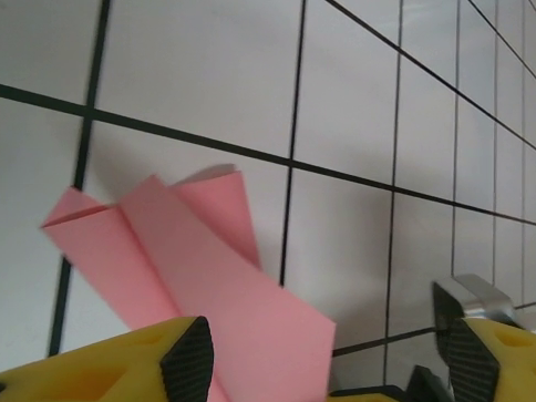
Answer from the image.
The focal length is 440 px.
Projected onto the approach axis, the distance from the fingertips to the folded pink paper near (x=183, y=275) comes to 6.9 cm.
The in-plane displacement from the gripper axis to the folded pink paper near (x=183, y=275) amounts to 5.8 cm left and 3.9 cm down.
